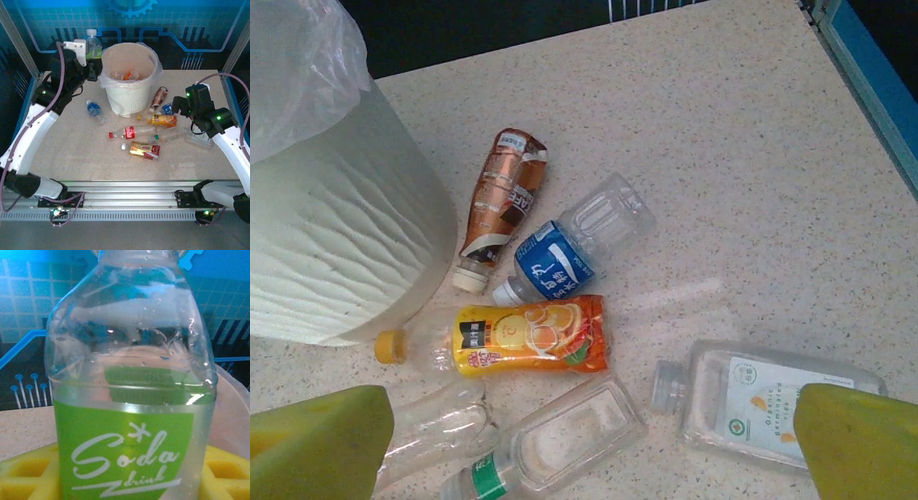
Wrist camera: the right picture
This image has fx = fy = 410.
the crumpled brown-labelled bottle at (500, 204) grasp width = 1.9 inches
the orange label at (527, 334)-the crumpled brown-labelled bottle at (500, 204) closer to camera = the orange label
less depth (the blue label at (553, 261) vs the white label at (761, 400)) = the white label
